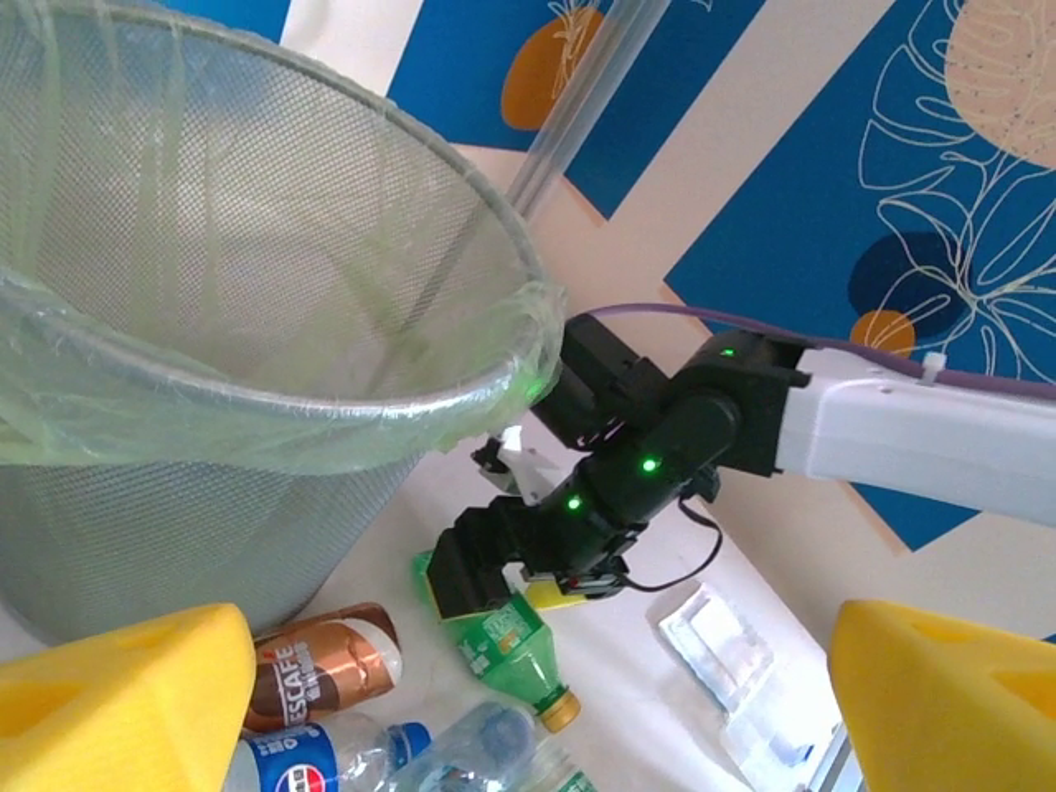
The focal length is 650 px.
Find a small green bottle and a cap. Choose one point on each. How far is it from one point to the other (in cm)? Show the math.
Small green bottle: pixel (504, 644), depth: about 45.2 cm
Cap: pixel (566, 708), depth: about 45.5 cm
Difference across the image: about 6.5 cm
Depth difference = 45.5 - 45.2 = 0.3 cm
Distance = sqrt(difference across the image^2 + depth difference^2) = sqrt(6.5^2 + 0.3^2) = 6.5 cm
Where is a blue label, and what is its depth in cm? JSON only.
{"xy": [294, 758], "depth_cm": 33.8}
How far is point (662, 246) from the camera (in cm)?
80.5
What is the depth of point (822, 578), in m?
0.750
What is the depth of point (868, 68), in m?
0.627
